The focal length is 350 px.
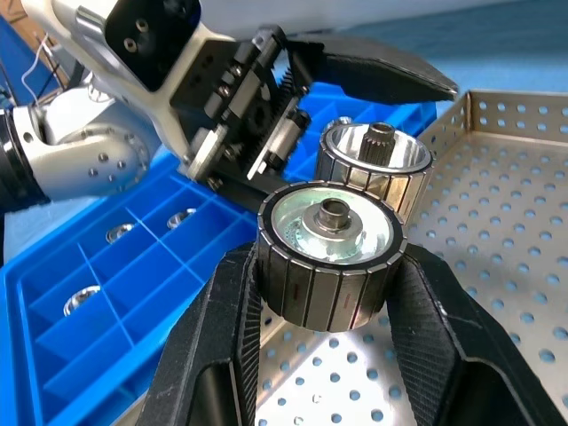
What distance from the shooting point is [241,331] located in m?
0.07

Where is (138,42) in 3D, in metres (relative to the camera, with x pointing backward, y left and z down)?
(-0.128, 0.052, -0.065)

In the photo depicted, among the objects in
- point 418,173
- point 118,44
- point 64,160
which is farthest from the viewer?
point 64,160

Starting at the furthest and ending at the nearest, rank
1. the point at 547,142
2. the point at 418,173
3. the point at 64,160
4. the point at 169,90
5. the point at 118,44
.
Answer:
the point at 547,142
the point at 64,160
the point at 169,90
the point at 118,44
the point at 418,173

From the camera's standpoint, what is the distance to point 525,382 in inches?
2.23

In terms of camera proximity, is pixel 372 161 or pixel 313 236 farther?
pixel 372 161

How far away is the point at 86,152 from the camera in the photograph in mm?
194

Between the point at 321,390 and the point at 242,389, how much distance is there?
0.480 feet

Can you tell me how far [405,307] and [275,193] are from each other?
0.146ft

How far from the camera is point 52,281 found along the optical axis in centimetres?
33.3

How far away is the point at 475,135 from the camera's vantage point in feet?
0.99

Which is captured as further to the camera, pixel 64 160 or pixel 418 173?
pixel 64 160

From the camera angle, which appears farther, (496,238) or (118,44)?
(496,238)

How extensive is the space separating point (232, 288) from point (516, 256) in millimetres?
201

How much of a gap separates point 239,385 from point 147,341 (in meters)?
0.14

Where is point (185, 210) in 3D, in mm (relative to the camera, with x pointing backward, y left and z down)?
(-326, 88, -5)

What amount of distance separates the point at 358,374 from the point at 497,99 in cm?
23.9

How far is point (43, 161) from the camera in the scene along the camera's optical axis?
7.44 inches

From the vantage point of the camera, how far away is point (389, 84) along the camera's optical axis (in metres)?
0.14

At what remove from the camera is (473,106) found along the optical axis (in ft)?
0.96

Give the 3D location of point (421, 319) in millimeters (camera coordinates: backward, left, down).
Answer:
(-72, -29, 21)

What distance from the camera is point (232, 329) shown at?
0.06 meters
